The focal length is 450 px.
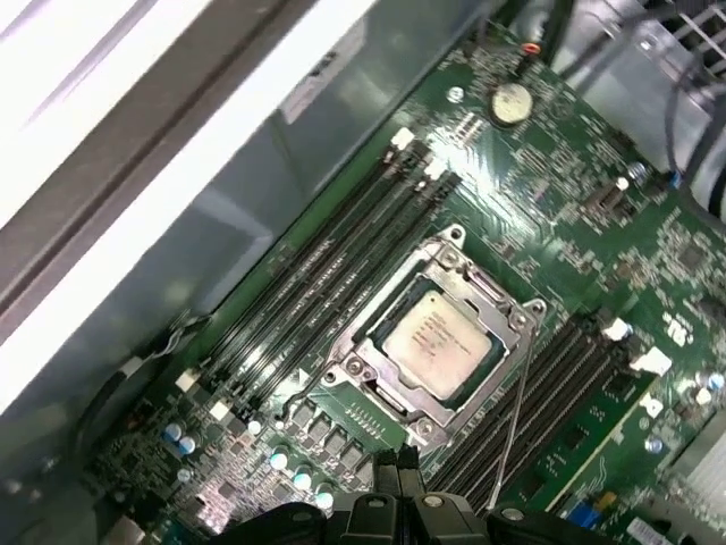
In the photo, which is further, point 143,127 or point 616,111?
point 616,111

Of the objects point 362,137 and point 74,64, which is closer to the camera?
point 362,137

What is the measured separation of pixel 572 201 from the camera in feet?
0.746

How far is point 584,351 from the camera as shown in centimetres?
22.2

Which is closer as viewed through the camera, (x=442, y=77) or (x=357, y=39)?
(x=357, y=39)

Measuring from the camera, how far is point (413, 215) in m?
0.220

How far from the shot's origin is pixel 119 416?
0.208 meters

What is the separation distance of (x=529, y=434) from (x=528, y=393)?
2.1 cm

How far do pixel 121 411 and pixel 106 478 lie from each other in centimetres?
3.7

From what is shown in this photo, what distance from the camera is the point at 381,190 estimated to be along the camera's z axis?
0.717 ft

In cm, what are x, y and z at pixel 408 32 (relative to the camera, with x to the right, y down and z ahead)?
(1.6, -8.4, 15.2)

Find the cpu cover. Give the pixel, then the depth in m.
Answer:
(488, 288), 0.218 m

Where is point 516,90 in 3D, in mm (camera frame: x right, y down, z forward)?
(76, -93, 220)

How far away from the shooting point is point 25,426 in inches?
4.90

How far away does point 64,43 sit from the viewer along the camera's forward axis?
0.239 m

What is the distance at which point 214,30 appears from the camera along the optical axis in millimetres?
70

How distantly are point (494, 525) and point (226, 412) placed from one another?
133 mm

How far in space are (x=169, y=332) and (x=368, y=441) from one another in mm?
107
